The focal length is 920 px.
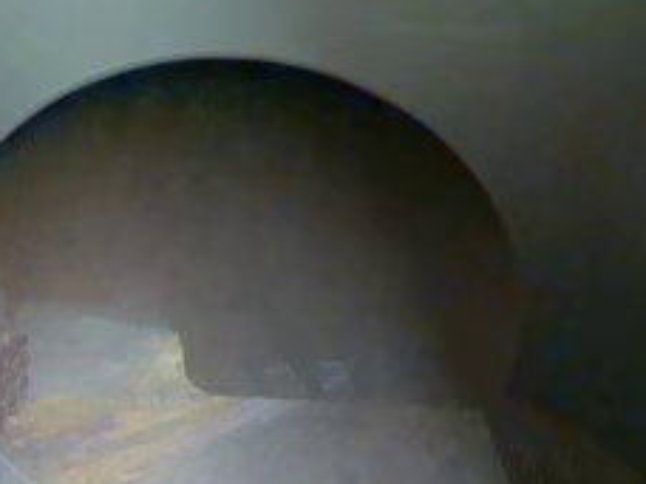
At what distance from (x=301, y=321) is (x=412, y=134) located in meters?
0.017

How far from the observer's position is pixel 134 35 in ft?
0.205

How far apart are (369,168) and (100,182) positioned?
0.065ft

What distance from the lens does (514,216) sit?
7.0 centimetres

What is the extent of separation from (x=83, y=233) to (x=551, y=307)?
0.036m

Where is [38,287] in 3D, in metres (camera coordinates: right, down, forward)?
(-0.022, 0.004, 0.071)

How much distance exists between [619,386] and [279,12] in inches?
1.59

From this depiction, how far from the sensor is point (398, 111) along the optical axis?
6.6 centimetres

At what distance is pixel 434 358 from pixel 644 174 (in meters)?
0.021

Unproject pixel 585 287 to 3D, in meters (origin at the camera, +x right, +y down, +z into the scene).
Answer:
(0.020, 0.003, 0.072)

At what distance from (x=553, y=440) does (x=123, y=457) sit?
36 mm

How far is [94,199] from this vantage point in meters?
0.068

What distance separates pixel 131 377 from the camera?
74 millimetres

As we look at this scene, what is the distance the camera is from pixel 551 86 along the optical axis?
6.5 cm

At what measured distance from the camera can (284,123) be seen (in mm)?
66

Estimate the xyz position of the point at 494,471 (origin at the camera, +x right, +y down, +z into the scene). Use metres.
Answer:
(0.014, 0.019, 0.080)

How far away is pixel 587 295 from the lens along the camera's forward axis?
7.2 cm

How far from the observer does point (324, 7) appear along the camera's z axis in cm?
6.2
